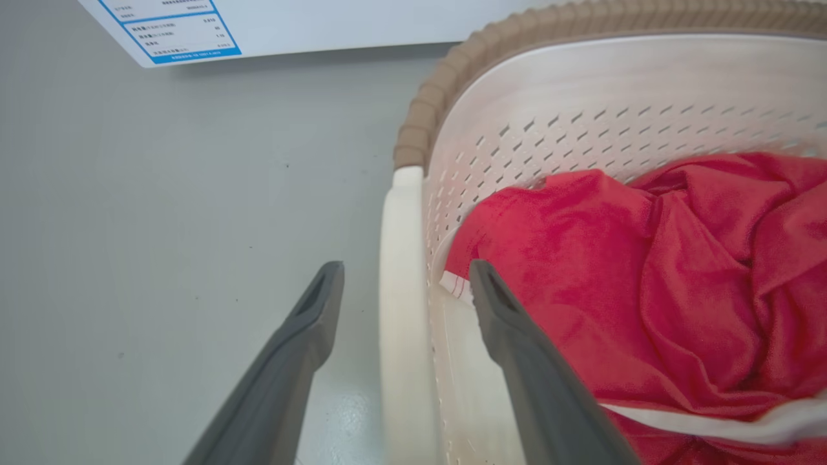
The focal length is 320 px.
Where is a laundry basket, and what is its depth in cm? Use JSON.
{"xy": [618, 86], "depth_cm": 14.6}
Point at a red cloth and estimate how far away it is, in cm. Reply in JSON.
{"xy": [661, 270], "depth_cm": 17.3}
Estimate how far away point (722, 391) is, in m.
0.156
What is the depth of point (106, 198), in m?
0.245
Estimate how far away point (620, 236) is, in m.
0.191
